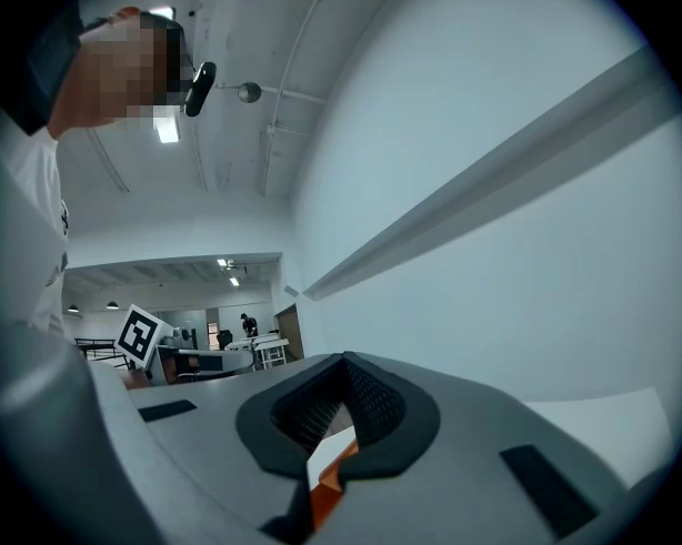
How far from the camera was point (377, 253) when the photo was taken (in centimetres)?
111.0

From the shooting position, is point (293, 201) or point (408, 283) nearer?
point (408, 283)

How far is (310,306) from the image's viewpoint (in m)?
2.30

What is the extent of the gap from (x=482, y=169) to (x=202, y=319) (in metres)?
6.80

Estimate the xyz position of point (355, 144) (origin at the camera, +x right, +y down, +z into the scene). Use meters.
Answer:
(0.094, -0.823, 0.925)

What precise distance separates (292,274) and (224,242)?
3.554 ft

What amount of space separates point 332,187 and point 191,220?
87.30 inches

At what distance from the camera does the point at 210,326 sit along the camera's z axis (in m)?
4.63

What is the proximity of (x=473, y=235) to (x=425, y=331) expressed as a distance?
20.84 inches

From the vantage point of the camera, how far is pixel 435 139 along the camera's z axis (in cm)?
48.1

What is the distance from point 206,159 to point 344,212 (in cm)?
206.8

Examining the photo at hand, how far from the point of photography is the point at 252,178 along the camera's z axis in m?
2.30

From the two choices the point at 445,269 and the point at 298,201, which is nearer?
the point at 445,269

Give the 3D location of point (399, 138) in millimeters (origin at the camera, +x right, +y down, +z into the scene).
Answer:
(269, -624, 631)

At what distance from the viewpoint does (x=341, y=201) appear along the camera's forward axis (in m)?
1.15

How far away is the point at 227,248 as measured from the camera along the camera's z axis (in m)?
2.09

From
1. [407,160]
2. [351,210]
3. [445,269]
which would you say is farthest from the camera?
[351,210]

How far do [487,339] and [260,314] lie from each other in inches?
229.81

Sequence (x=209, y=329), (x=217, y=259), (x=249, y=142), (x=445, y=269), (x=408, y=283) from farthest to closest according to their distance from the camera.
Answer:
(x=209, y=329) → (x=217, y=259) → (x=249, y=142) → (x=408, y=283) → (x=445, y=269)

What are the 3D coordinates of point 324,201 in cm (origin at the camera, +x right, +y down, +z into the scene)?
(-14.2, -62.0, 139.7)

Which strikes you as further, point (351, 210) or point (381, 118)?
point (351, 210)

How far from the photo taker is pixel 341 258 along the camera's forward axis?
47.68 inches

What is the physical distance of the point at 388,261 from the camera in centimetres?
103.1
